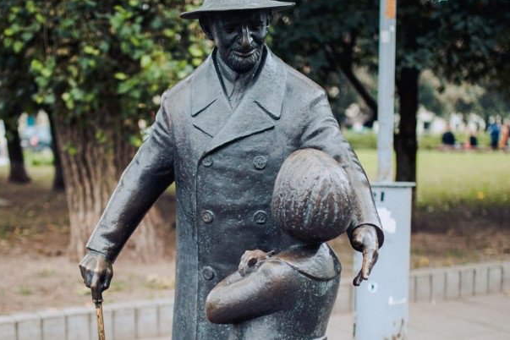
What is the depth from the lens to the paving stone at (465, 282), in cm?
718.8
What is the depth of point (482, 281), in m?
7.266
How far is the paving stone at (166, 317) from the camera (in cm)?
579.7
